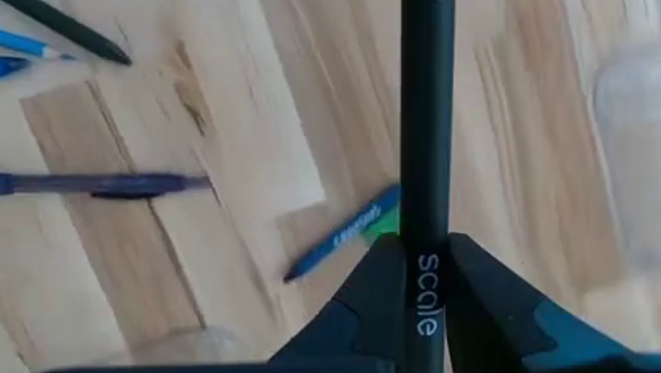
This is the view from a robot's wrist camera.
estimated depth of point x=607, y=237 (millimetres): 313
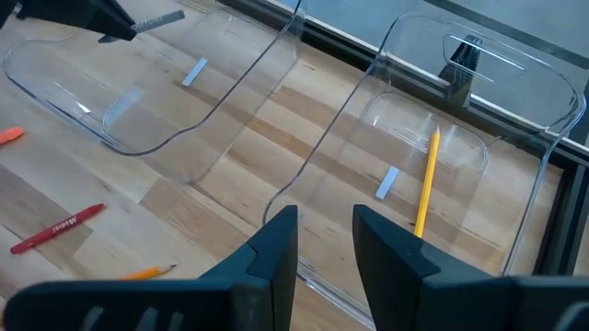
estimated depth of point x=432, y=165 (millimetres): 330
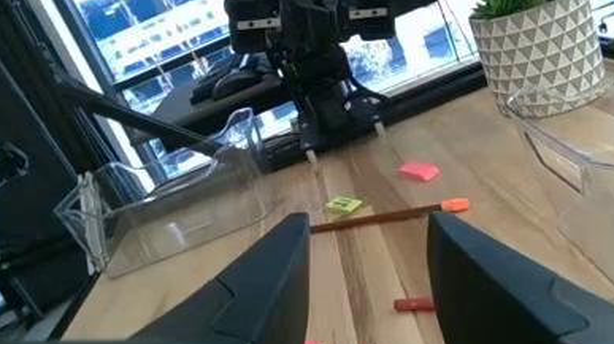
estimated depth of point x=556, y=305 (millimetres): 66
